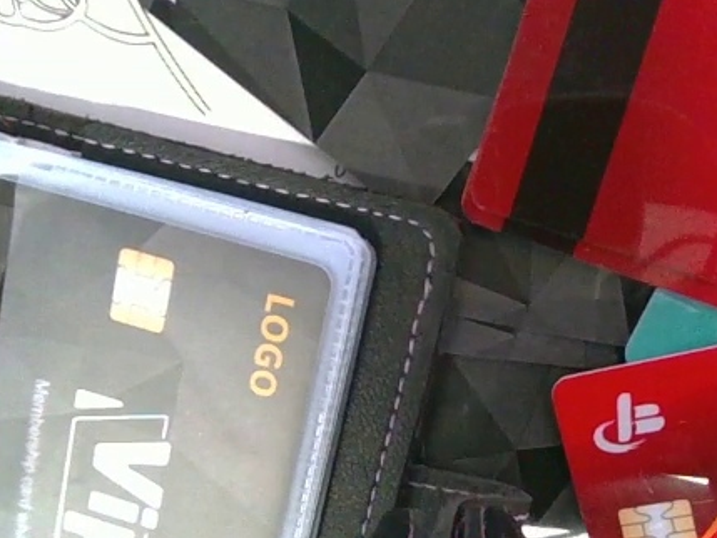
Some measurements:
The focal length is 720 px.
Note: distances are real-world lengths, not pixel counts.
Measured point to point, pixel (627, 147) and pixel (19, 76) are 93 millimetres apart.
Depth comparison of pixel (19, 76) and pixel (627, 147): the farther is pixel (19, 76).
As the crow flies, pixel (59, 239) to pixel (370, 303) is 45 millimetres.
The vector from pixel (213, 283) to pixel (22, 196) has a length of 30 millimetres.
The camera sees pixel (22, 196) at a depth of 108 millimetres.
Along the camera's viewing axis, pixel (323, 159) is 109 millimetres out.
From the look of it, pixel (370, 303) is 102 millimetres from the camera.
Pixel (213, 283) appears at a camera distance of 103 millimetres.
